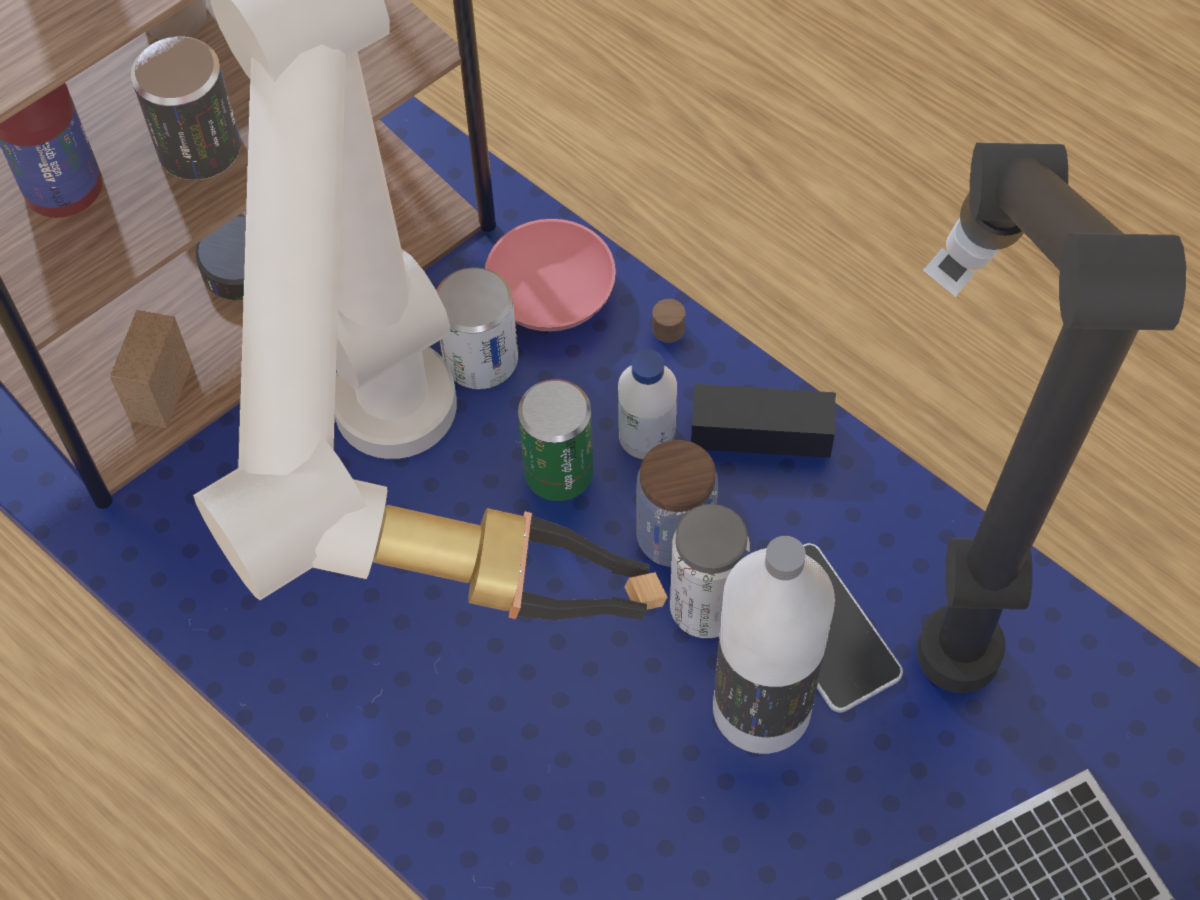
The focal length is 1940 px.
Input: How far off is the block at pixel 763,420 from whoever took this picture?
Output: 6.0 feet
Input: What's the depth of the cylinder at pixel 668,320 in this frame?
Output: 6.2 feet
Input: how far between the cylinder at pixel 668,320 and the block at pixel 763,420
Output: 0.5 feet
